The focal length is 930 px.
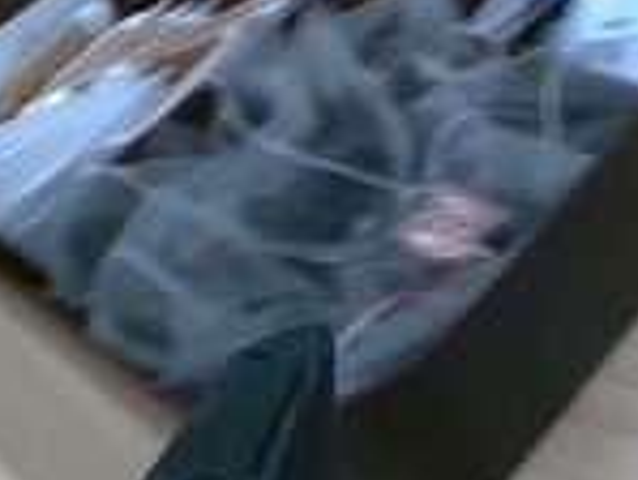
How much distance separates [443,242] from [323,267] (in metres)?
0.030

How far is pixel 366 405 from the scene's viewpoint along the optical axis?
0.565 feet

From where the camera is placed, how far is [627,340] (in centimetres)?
23.1

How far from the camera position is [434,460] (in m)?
0.193

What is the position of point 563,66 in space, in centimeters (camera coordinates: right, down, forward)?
(5.8, -4.1, 21.8)

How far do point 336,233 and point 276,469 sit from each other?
0.143m

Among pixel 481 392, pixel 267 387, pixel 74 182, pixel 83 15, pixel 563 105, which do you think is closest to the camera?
pixel 267 387

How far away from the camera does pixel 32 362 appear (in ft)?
0.991

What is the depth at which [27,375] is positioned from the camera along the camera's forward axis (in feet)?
0.980

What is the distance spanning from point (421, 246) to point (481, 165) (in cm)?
2.8

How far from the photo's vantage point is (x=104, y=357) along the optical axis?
0.204 m

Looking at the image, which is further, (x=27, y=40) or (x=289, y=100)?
(x=27, y=40)

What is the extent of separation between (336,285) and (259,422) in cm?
13.2

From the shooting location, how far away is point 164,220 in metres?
0.240

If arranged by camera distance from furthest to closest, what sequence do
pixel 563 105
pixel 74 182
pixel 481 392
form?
1. pixel 74 182
2. pixel 563 105
3. pixel 481 392

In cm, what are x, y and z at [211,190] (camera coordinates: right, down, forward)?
(-2.5, -1.2, 24.0)

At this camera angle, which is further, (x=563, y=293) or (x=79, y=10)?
(x=79, y=10)

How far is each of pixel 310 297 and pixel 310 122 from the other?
0.134 ft

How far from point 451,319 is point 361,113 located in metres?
0.073

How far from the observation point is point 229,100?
26.5 centimetres

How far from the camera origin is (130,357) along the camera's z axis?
7.86 inches

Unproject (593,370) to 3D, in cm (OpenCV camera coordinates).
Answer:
(6.9, 3.3, 22.5)

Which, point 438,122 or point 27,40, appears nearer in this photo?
point 438,122
